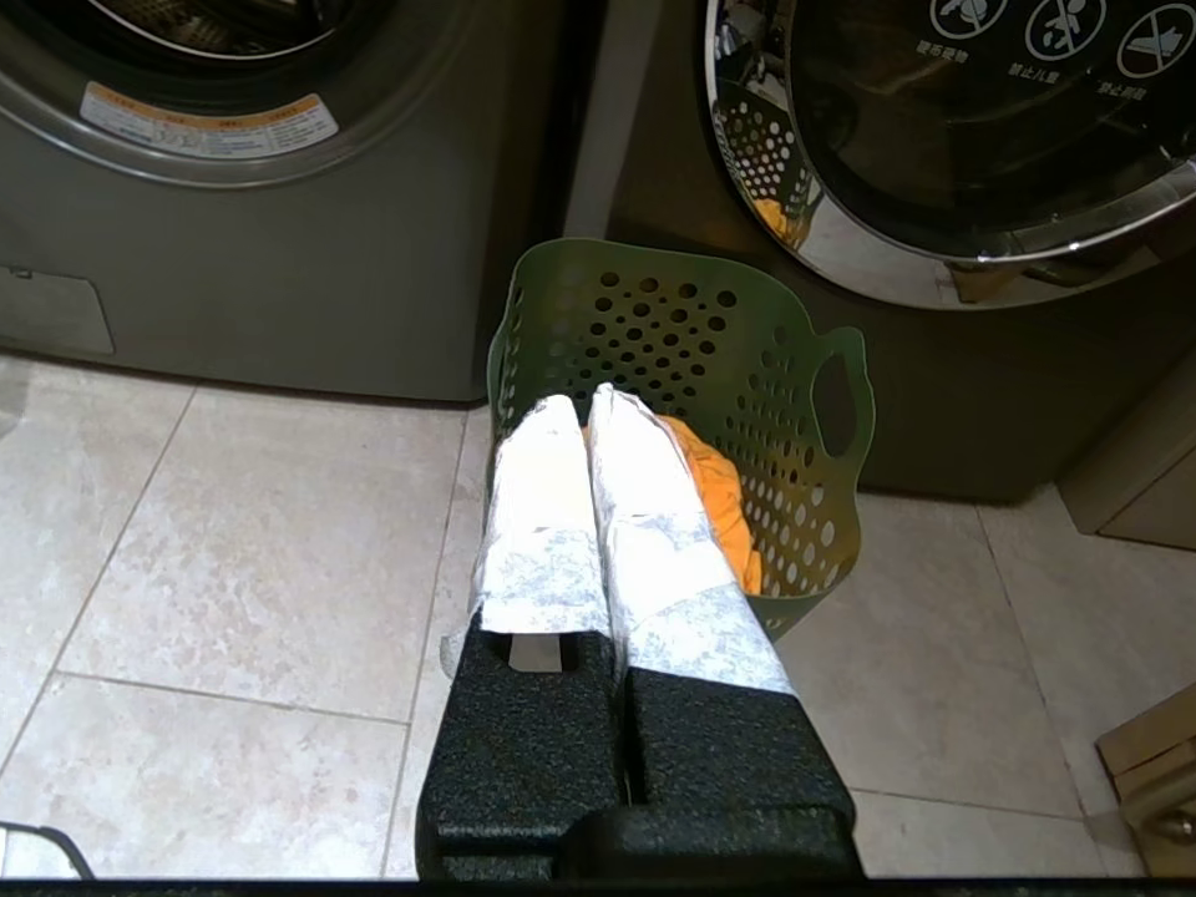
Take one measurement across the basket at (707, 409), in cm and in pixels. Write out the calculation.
Physical size ≈ 36.5 cm
Edge pixels: (513, 274), (856, 513)
Apparent size = √((856 − 513)² + (513 − 274)²) = 418 px
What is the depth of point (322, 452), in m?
0.965
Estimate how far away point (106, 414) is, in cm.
95.6
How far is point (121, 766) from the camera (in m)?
0.699
